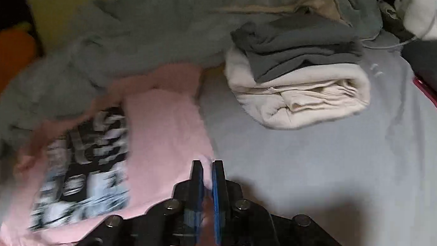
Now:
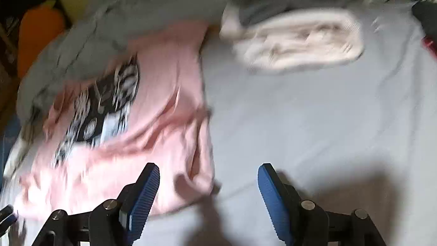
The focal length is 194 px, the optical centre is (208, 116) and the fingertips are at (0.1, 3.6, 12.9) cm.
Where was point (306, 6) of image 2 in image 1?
[323, 62]
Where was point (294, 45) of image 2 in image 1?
[311, 102]
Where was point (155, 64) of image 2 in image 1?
[148, 114]
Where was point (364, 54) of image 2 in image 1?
[370, 103]
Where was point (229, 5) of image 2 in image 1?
[232, 52]
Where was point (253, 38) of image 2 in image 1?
[266, 92]
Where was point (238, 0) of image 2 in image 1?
[249, 50]
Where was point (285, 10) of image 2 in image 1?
[302, 65]
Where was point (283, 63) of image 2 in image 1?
[299, 121]
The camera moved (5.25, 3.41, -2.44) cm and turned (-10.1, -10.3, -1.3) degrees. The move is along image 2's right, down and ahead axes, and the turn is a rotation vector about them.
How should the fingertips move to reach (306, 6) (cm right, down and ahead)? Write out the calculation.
Match in image 1: (323, 62)
Lens distortion: noticeable, but triangulation still works here
Corrected for the turn = (323, 62) rotated by (10.1, 10.3, 1.3) degrees = (390, 15)
Shift in x = 390 − 306 = 84 px
Pixels from centre = 390 − 208 = 182 px
Depth = (focal length × move right − pixels from centre × move ahead) ÷ shift = (194 × 5.25 − 182 × (-2.44)) ÷ 84 = (1018.5 − (-444.08)) ÷ 84 = 1462.58 ÷ 84 = 17.4 cm
Right of the camera ≈ 11.3 cm
Down from the camera ≈ -12.5 cm
Offset = (right, down, depth) − fingertips = (11.3, -12.5, 17.4) − (0.1, 3.6, 12.9) = (11.2, -16.1, 4.5) cm
Between the fingers? no
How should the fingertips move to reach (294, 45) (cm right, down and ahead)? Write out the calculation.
Match in image 1: (311, 102)
Lens distortion: noticeable, but triangulation still works here
Corrected for the turn = (311, 102) rotated by (10.1, 10.3, 1.3) degrees = (366, 66)
Shift in x = 366 − 294 = 72 px
Pixels from centre = 366 − 208 = 158 px
Depth = (focal length × move right − pixels from centre × move ahead) ÷ shift = (194 × 5.25 − 158 × (-2.44)) ÷ 72 = (1018.5 − (-385.52)) ÷ 72 = 1404.02 ÷ 72 = 19.5 cm
Right of the camera ≈ 9.9 cm
Down from the camera ≈ -8.1 cm
Offset = (right, down, depth) − fingertips = (9.9, -8.1, 19.5) − (0.1, 3.6, 12.9) = (9.8, -11.7, 6.6) cm
Between the fingers? no
